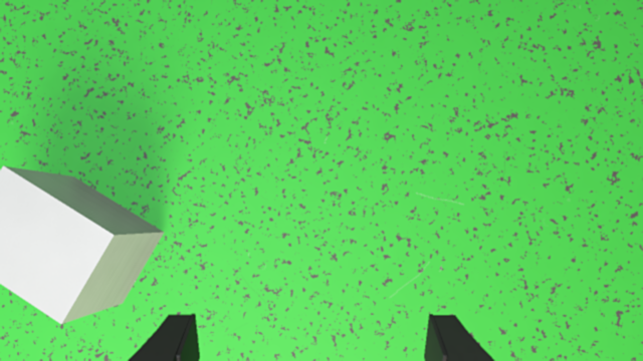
* **tool-frame planar end effector move to point <248, 64>:** Left: 45 mm and up: 46 mm
* **end effector approach distance the block:** 117 mm
* **Euclidean distance to point <477, 128> from fingertips:** 216 mm
* **point <248, 64> approach depth from the jaw tips:** 224 mm
* **the block horizontal side vs hand:** Left
* **point <38, 138> left-right offset from the jaws:** Left: 197 mm
* **end effector advance needed to reach point <38, 138>:** 216 mm
